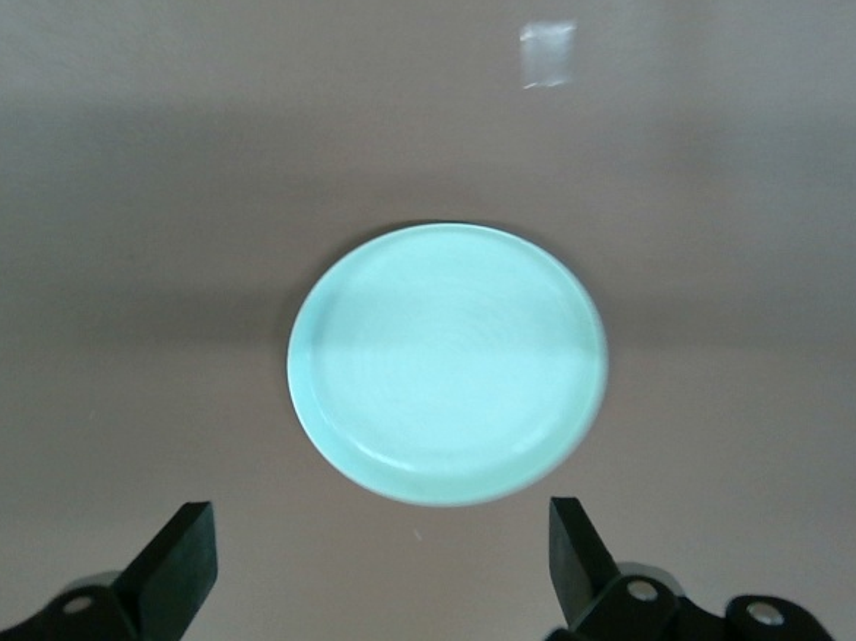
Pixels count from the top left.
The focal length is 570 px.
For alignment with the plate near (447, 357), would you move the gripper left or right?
Looks like right.
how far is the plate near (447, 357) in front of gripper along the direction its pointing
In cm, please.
It's 18.4cm.
